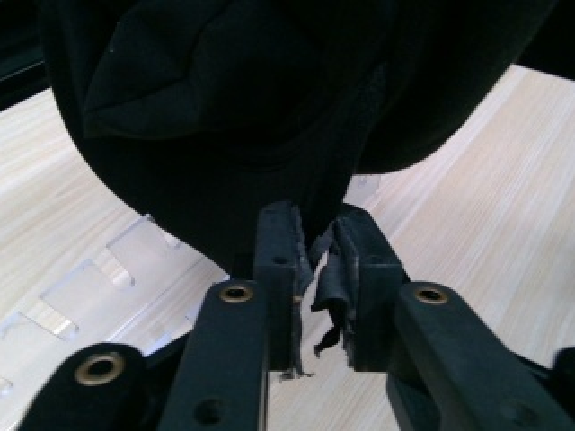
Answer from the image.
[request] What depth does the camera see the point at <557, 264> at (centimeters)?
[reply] roughly 26.6cm
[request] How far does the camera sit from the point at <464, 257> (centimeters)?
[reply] roughly 27.2cm
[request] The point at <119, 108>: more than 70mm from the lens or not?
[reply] yes
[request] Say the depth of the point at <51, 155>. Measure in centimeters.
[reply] roughly 36.0cm
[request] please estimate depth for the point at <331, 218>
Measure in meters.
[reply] roughly 0.101m
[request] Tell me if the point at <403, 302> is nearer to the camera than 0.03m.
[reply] no
